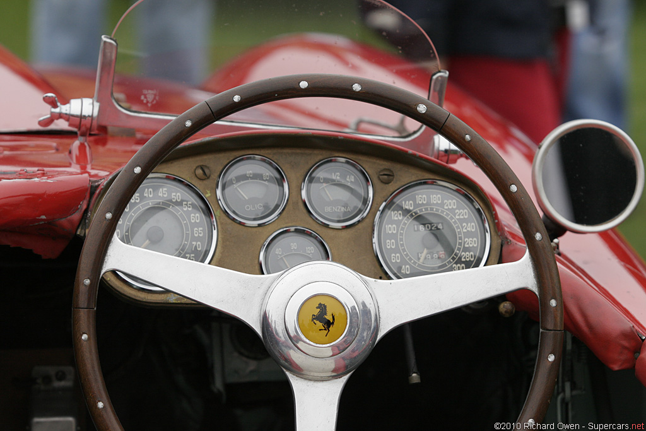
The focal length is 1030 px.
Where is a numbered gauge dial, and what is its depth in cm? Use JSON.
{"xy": [169, 220], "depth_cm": 103.3}
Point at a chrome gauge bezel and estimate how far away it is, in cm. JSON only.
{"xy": [213, 230], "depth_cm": 102.9}
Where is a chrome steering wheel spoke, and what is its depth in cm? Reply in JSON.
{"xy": [193, 279], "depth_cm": 88.0}
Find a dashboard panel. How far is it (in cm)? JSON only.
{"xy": [310, 209], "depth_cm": 104.0}
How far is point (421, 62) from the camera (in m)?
1.142
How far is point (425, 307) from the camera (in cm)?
89.3
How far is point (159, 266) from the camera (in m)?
0.879
